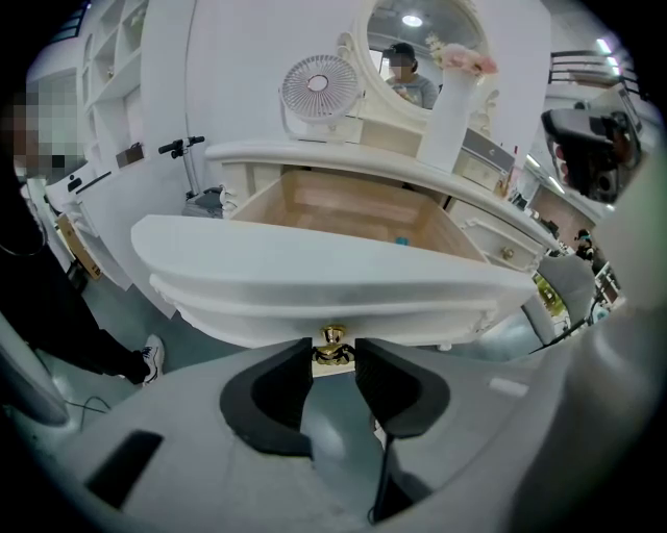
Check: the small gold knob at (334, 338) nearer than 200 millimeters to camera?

Yes.

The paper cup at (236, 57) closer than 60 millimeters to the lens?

No paper cup in view, so I can't say.

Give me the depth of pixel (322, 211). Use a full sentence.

As far as I can tell, pixel (322, 211) is 332 millimeters from the camera.

